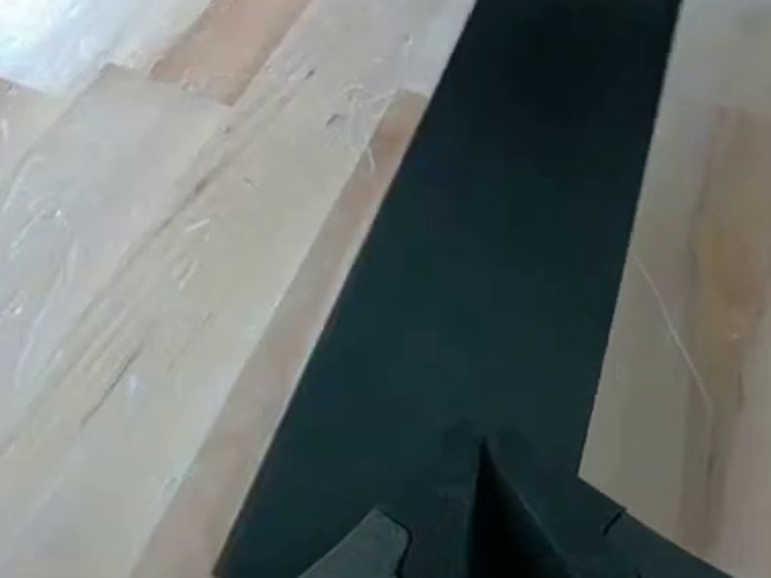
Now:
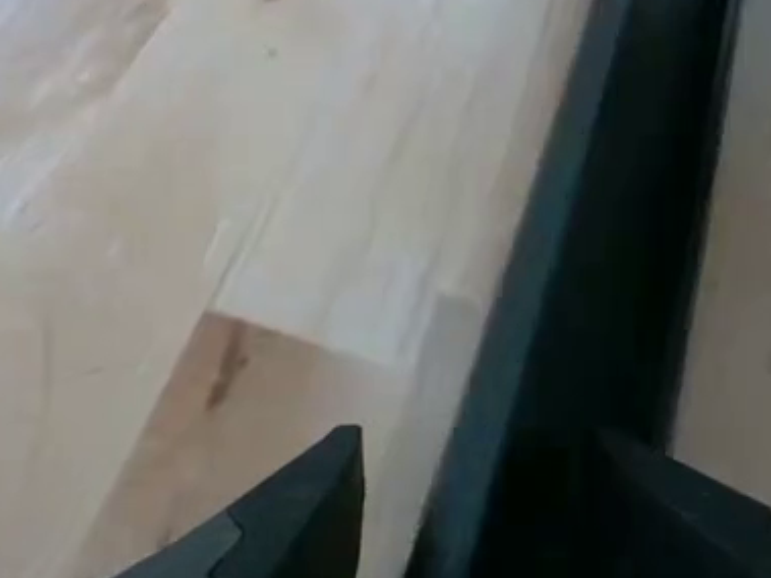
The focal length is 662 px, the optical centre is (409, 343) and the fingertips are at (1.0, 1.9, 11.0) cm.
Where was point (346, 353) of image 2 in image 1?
[31, 88]
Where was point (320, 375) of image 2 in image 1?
[8, 96]
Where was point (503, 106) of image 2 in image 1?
out of view
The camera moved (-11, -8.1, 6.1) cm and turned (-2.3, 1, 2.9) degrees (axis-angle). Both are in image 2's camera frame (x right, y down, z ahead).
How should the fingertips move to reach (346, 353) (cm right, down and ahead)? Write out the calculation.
In image 1: (31, 88)
Lens distortion: small
With the camera's turn undone = (31, 88) rotated by (2.3, -1, -2.9) degrees = (-4, 75)
Disparity in x = -4 - 346 = -350 px
Pixels from centre = -4 - 409 = -413 px
Depth = (focal length * move right - pixels from centre * move ahead) / disparity = (662 * (-11) - (-413) * 6.1) / (-350) = (-7282 - (-2519.3)) / (-350) = -4762.7 / (-350) = 13.6 cm
Right of the camera = (x - centre x) * depth / focal length = (346 - 409) * 13.6 / 662 = -1.3 cm
Down from the camera = (y - centre y) * depth / focal length = (353 - 343) * 13.6 / 662 = 0.2 cm
From the fingertips = (right, down, depth) - fingertips = (-1.3, 0.2, 13.6) - (1.0, 1.9, 11.0) = (-2.3, -1.7, 2.6) cm
Is that point where the fingertips would close? no
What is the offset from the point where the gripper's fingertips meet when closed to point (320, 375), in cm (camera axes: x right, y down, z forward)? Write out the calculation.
In image 1: (8, 96)
Lens distortion: small
With the camera's turn undone = (8, 96) rotated by (2.3, -1, -2.9) degrees = (-27, 84)
Disparity in x = -27 - 320 = -347 px
Pixels from centre = -27 - 409 = -436 px
Depth = (focal length * move right - pixels from centre * move ahead) / disparity = (662 * (-11) - (-436) * 6.1) / (-347) = (-7282 - (-2659.6)) / (-347) = -4622.4 / (-347) = 13.3 cm
Right of the camera = (x - centre x) * depth / focal length = (320 - 409) * 13.3 / 662 = -1.8 cm
Down from the camera = (y - centre y) * depth / focal length = (375 - 343) * 13.3 / 662 = 0.6 cm
From the fingertips = (right, down, depth) - fingertips = (-1.8, 0.6, 13.3) - (1.0, 1.9, 11.0) = (-2.8, -1.3, 2.3) cm
Is that point where the fingertips would close? no
